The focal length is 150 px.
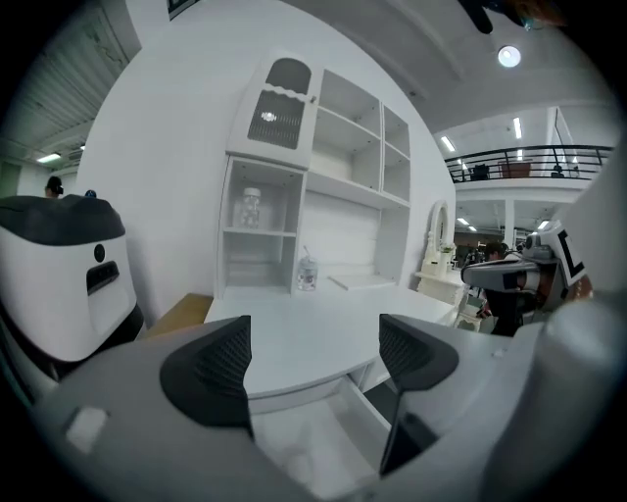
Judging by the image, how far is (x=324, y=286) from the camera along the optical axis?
28.50 inches

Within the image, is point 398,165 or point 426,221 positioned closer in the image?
point 398,165

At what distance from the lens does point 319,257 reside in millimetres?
852

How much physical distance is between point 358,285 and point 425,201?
125.6cm

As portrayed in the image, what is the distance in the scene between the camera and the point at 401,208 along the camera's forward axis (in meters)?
0.846

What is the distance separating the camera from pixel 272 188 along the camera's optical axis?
2.244ft

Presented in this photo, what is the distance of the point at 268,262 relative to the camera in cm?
73.1

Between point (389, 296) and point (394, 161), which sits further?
point (394, 161)

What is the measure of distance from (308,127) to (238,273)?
2.312 feet

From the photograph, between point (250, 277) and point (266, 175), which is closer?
point (266, 175)

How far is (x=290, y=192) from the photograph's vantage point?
639mm

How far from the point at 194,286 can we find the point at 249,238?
1.201 ft

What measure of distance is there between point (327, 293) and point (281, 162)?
0.557 m

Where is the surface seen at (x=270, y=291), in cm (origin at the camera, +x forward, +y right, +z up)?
(57.0, -18.1, -17.5)

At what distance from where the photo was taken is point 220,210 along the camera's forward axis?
415 mm

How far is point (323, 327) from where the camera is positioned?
0.391 metres

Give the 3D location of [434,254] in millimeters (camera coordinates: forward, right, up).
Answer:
(1301, 1240, -63)

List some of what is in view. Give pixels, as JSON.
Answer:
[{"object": "open drawer", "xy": [313, 440]}]
